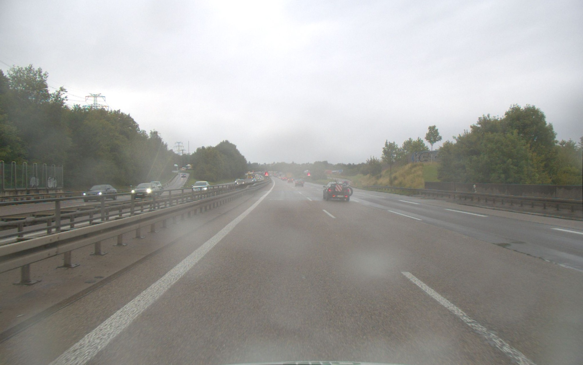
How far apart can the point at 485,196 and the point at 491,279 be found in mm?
32111

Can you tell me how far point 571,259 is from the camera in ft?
33.5

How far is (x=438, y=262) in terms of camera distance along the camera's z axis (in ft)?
31.4

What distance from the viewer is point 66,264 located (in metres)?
8.22

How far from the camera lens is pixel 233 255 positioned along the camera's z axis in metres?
10.1

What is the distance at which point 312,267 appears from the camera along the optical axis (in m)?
8.85

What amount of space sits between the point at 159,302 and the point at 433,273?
14.9 feet

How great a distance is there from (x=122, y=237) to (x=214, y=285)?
4.40 meters

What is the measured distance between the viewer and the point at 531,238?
45.9ft

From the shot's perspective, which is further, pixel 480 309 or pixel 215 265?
pixel 215 265

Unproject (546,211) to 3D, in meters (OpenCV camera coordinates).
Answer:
(13.20, 1.60, 25.89)

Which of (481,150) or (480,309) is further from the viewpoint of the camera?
(481,150)

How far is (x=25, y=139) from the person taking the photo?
186ft

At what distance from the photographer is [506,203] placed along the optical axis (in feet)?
105

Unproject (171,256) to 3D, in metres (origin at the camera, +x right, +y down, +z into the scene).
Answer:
(-2.56, 1.50, 10.06)

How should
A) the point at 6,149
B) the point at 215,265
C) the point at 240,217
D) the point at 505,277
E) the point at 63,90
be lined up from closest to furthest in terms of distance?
the point at 505,277, the point at 215,265, the point at 240,217, the point at 6,149, the point at 63,90

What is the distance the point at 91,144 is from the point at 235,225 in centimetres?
5701

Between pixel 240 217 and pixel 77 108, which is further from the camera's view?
pixel 77 108

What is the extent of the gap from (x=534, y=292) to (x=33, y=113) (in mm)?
61044

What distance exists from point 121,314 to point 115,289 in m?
1.41

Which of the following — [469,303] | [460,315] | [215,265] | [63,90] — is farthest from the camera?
[63,90]

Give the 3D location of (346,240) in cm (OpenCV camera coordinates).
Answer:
(131, 152, 1280)

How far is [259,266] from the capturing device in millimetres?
8903
